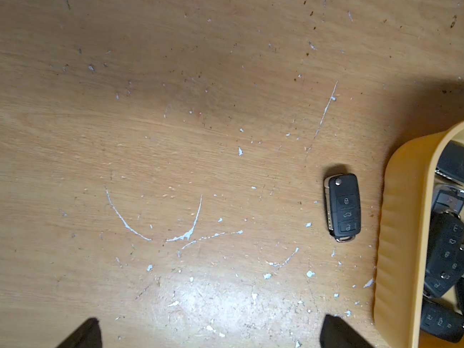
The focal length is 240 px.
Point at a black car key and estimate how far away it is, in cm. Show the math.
Location: (341, 192)
Opposite edges: (340, 174), (346, 241)
Span in the image = sqrt((346 - 340)**2 + (241 - 174)**2) = 67 px
Physical span ~ 6.9 cm
Distance from the camera = focal length * physical span / span in the image = 240 * 6.9 / 67 = 24.7 cm
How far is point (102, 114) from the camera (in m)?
0.237
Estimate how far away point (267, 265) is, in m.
0.267
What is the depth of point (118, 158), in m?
0.242
